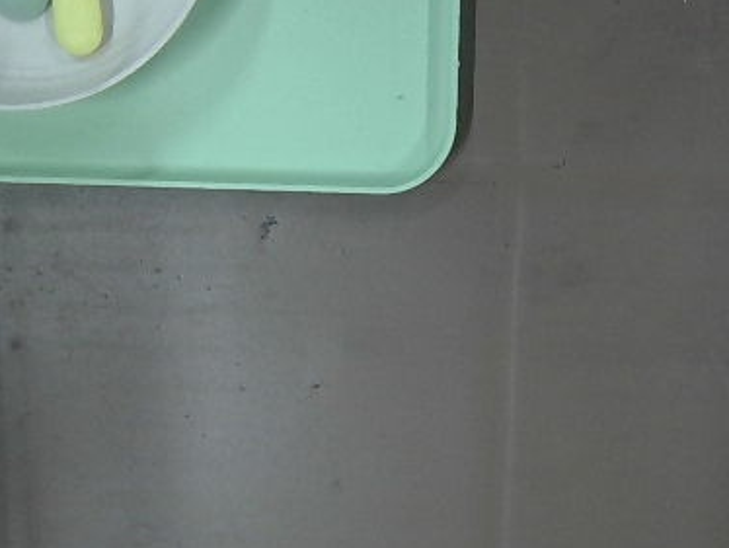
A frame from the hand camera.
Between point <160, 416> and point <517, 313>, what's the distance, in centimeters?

18.6 centimeters

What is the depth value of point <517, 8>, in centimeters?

41.9 centimeters

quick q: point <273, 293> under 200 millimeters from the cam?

No

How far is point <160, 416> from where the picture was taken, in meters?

0.468 meters

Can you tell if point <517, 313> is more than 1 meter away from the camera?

No

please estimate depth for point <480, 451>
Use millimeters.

452 millimeters

